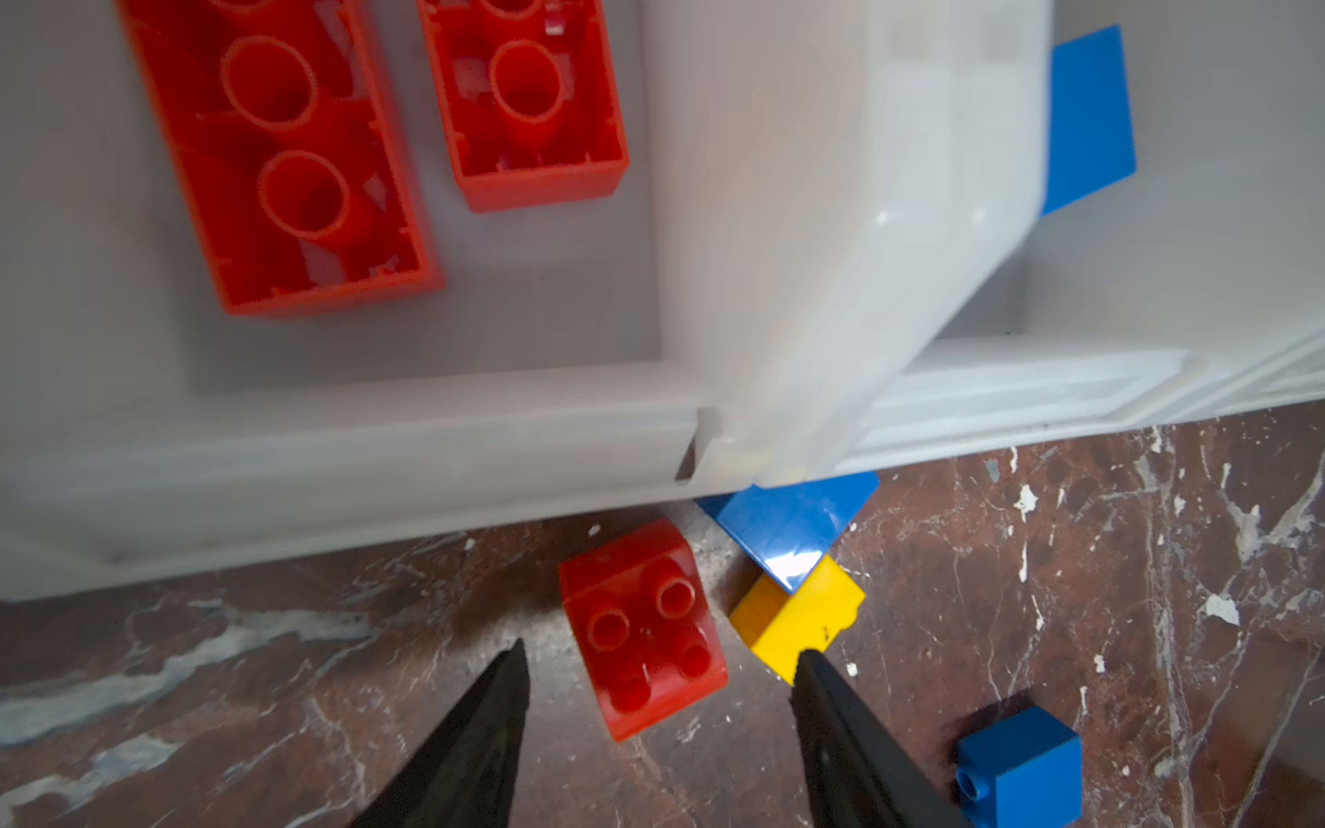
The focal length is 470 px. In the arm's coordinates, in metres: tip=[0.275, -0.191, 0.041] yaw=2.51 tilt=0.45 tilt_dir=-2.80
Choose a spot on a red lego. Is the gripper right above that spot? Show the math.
Red lego: pixel (642, 626)
Going straight down, the gripper lands at: (637, 636)
Error right in the image: about 0.002 m
Error up in the image: about 0.001 m
Image right, in the arm's axes = (cos(yaw), sin(yaw)) = (cos(2.51), sin(2.51)) = (-0.807, 0.590)
Image up, in the arm's axes = (-sin(yaw), cos(yaw)) = (-0.590, -0.807)
Move = error right * image right + error up * image up = 0.002 * (-0.807, 0.590) + 0.001 * (-0.590, -0.807) = (-0.002, 0.000) m
Target = tip + move = (0.275, -0.191) + (-0.002, 0.000) = (0.273, -0.191) m
Length of the move = sqrt((-0.002)^2 + 0.000^2) = 0.002 m
Lined up (within 0.02 m)? 0.002 < 0.02, so yes
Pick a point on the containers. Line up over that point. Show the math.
Containers: pixel (359, 430)
Going straight down, the gripper lands at: (637, 636)
Error right in the image: about -0.047 m
Error up in the image: about 0.050 m
Image right, in the arm's axes = (cos(yaw), sin(yaw)) = (cos(2.51), sin(2.51)) = (-0.807, 0.590)
Image up, in the arm's axes = (-sin(yaw), cos(yaw)) = (-0.590, -0.807)
Move = error right * image right + error up * image up = -0.047 * (-0.807, 0.590) + 0.050 * (-0.590, -0.807) = (0.008, -0.068) m
Target = tip + move = (0.275, -0.191) + (0.008, -0.068) = (0.283, -0.259) m
Length of the move = sqrt(0.008^2 + (-0.068)^2) = 0.068 m
Lined up to begin with (within 0.02 m)? 0.068 >= 0.02, so no
